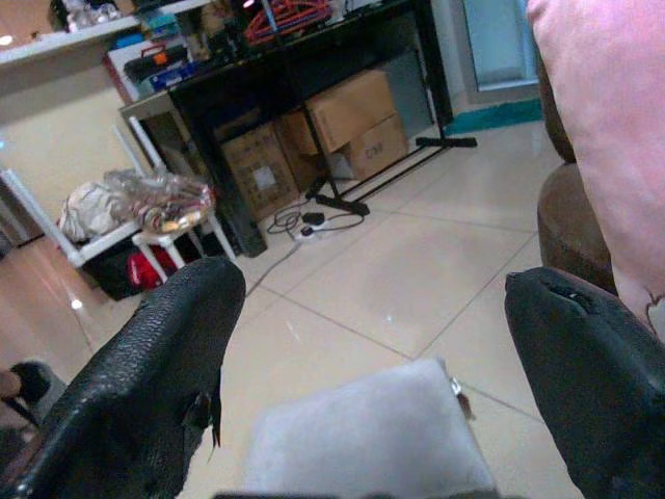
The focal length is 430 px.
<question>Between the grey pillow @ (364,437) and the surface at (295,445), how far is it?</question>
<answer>12.4 centimeters.</answer>
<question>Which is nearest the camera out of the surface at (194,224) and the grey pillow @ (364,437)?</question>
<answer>The grey pillow @ (364,437).</answer>
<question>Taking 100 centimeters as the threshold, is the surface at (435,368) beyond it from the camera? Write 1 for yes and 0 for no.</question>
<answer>0</answer>
